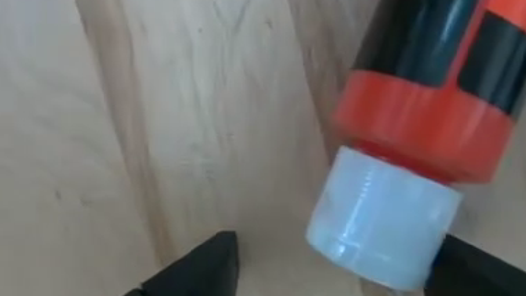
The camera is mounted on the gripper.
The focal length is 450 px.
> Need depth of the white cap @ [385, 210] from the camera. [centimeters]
8.1 centimeters
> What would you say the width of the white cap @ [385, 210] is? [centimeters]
2.4 centimeters
